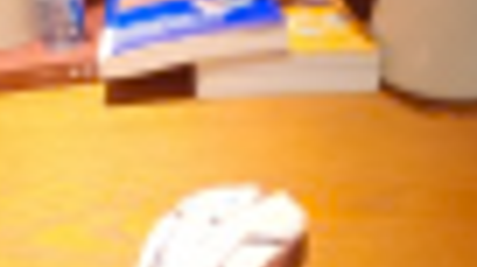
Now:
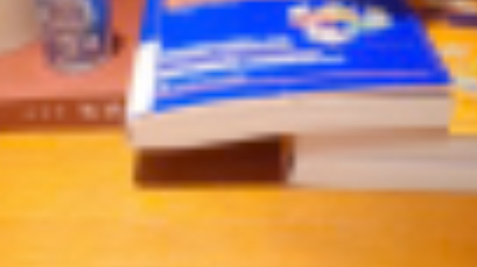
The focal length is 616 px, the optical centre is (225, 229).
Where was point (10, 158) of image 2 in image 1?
[25, 103]
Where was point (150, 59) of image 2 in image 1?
[109, 34]
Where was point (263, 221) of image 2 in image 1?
[182, 118]
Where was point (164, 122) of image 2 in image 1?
[118, 62]
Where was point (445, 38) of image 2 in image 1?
[297, 10]
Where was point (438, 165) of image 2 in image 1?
[290, 78]
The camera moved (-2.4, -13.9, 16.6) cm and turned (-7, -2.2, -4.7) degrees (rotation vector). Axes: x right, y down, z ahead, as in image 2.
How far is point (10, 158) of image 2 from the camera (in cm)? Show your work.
Match in image 1: (25, 103)
Lens distortion: too large to triangulate
Estimated depth ≈ 31.1 cm
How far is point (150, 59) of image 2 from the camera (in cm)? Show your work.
Match in image 1: (109, 34)
Lens distortion: too large to triangulate
Estimated depth ≈ 29.1 cm
